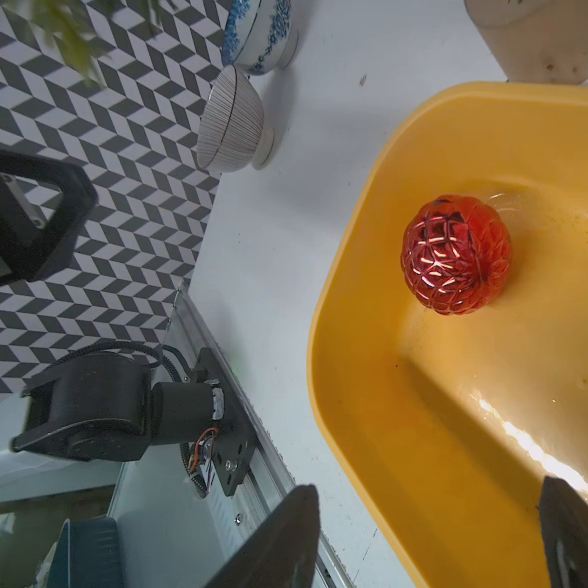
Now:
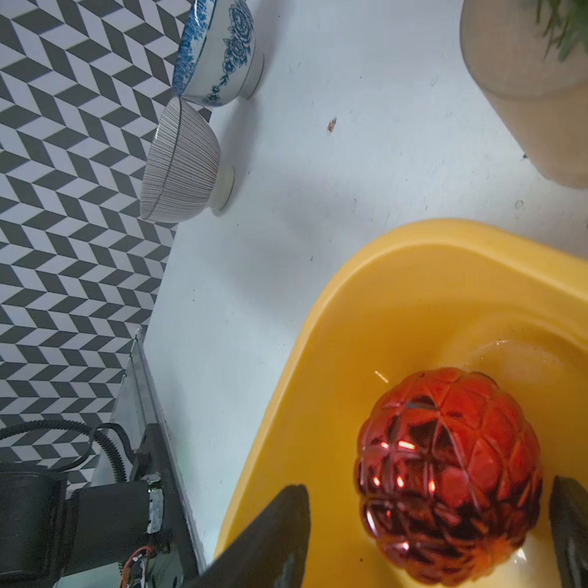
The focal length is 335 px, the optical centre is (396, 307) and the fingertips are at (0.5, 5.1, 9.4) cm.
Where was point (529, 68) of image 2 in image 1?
[502, 8]
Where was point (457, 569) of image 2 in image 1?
[463, 302]
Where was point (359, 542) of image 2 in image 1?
[395, 351]
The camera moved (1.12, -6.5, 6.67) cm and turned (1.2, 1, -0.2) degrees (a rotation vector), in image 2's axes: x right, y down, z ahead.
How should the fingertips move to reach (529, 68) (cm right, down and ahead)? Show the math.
In image 1: (502, 8)
Lens distortion: small, but non-square pixels can throw off triangulation
Estimated depth ≈ 8.7 cm
Right of the camera ≈ 3.5 cm
Down from the camera ≈ -5.8 cm
From the fingertips = (right, down, depth) − fingertips = (3.5, -5.8, 8.7) − (0.5, 5.1, 9.4) = (3.0, -10.9, -0.7) cm
Between the fingers? no
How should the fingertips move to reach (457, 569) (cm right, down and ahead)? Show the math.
In image 1: (463, 302)
Lens distortion: small
Without the rotation = (463, 302) rotated by (-1.2, -1, 0.2) degrees = (457, 309)
Parallax in y = 309 − 569 = -260 px
Pixels from centre = 309 − 307 = 2 px
Depth = (focal length × move down − pixels from centre × move ahead) ÷ parallax = (335 × (-6.5) − 2 × 6.67) ÷ (-260) = (-2177.5 − 13.34) ÷ (-260) = -2190.84 ÷ (-260) = 8.4 cm
Right of the camera ≈ 1.5 cm
Down from the camera ≈ 6.2 cm
From the fingertips = (right, down, depth) − fingertips = (1.5, 6.2, 8.4) − (0.5, 5.1, 9.4) = (1.0, 1.1, -1.0) cm
Between the fingers? yes
